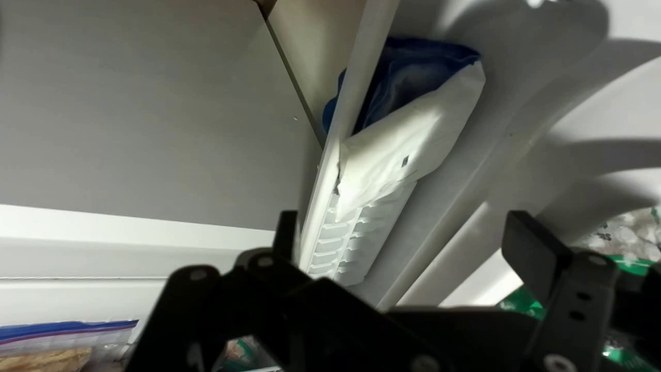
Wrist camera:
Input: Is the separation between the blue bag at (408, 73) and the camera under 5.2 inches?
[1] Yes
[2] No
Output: 2
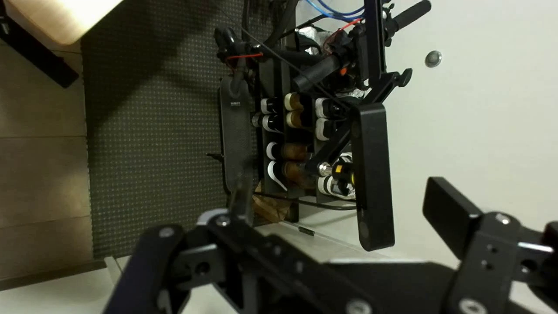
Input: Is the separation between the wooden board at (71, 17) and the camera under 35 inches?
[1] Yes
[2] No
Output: 1
